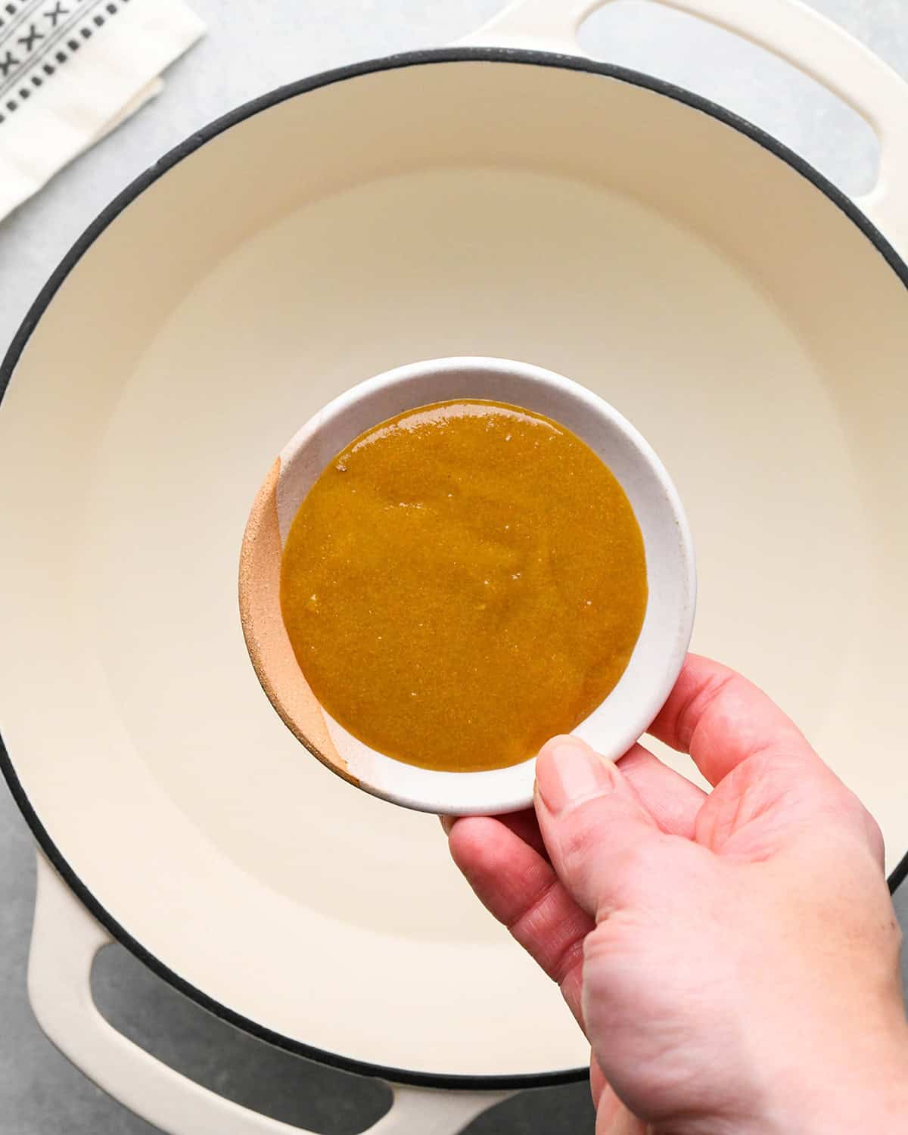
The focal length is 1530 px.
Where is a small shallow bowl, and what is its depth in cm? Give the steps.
Position in the image: (393, 402)
Endpoints: (247, 644), (682, 511)
Size in the image = sqrt((682 - 247)**2 + (644 - 511)**2) = 455 px
Actual size ~ 10.3 cm
Distance from the camera = focal length * actual size / size in the image = 1530 * 10.3 / 455 = 34.6 cm
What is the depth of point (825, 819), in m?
0.32
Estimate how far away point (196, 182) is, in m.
0.38
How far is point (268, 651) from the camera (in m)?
0.35
